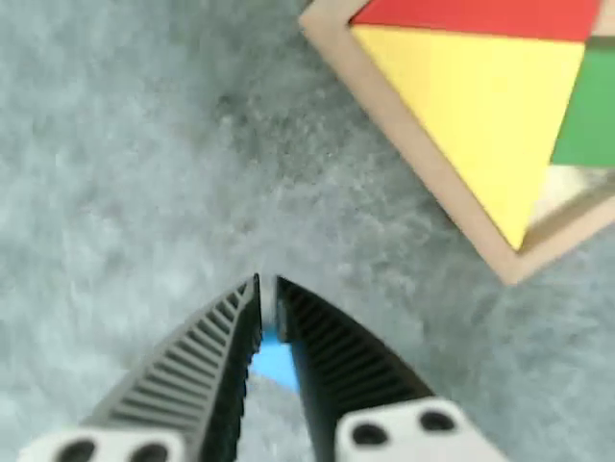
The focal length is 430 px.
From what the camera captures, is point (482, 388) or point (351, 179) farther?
point (482, 388)

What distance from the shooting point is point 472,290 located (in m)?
0.175

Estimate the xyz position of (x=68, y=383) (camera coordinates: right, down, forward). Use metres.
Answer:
(-0.100, 0.065, 0.184)

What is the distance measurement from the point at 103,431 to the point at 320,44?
10.8 centimetres

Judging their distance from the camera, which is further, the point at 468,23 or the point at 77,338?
the point at 77,338

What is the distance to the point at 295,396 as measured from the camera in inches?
7.61

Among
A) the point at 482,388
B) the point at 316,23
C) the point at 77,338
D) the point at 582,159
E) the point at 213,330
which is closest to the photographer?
the point at 213,330

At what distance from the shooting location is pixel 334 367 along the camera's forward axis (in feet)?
0.303

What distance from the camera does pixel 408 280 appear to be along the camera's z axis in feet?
0.563

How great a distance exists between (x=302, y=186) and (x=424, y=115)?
4.6cm

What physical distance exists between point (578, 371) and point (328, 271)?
129mm

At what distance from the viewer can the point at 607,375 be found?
0.659ft

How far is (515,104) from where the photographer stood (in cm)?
13.4

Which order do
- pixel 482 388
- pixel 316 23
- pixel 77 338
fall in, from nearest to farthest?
1. pixel 316 23
2. pixel 77 338
3. pixel 482 388

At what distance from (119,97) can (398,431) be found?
12.4 cm

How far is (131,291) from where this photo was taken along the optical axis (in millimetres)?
166

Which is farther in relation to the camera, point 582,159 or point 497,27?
point 582,159

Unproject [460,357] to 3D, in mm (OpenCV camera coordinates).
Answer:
(68, 55, 191)

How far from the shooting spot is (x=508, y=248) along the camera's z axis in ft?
0.522

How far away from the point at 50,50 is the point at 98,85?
0.016 m

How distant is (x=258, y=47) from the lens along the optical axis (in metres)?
0.133

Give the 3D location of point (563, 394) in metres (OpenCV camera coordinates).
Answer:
(0.121, 0.077, 0.204)

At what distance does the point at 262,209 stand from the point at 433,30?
7.8cm
